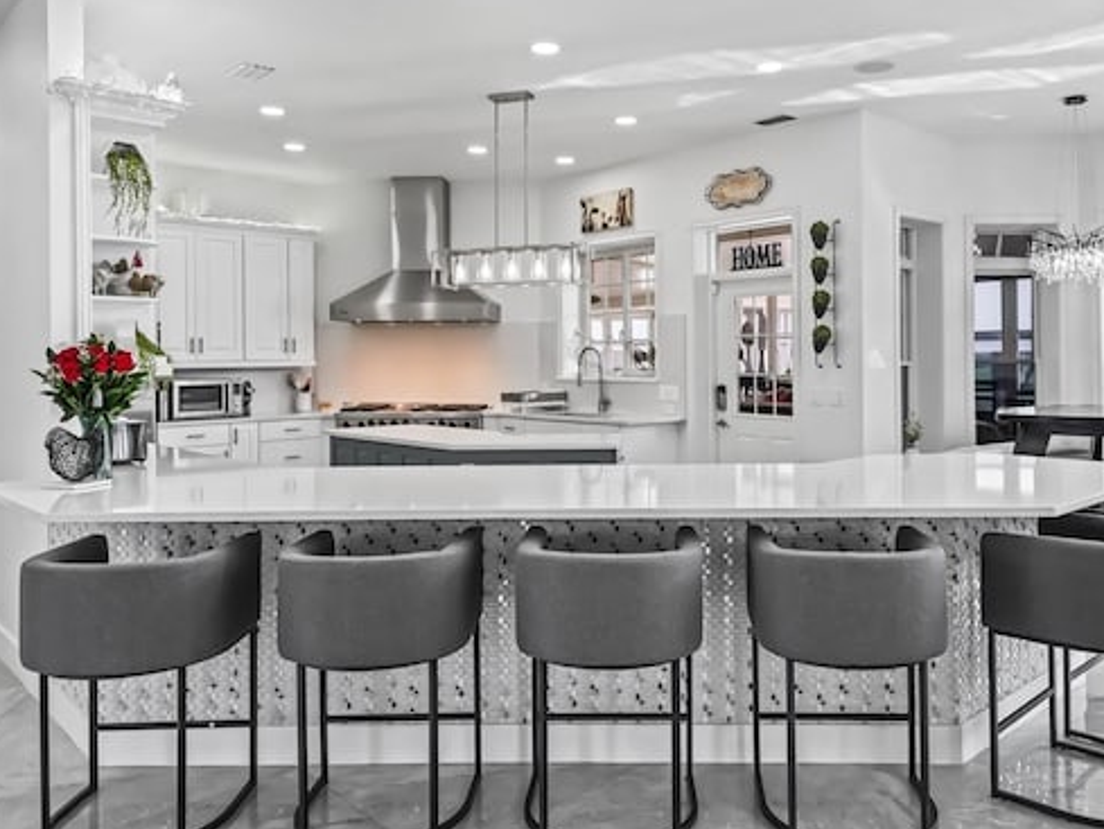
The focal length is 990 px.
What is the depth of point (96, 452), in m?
3.34
